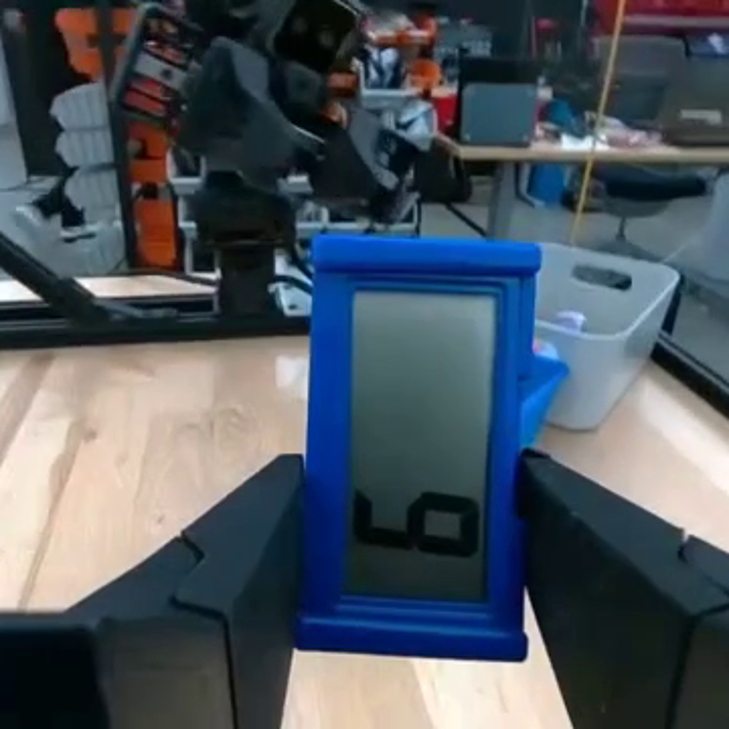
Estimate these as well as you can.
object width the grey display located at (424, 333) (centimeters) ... 2.0
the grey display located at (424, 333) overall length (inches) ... 1.8
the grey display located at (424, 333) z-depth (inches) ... 3.8
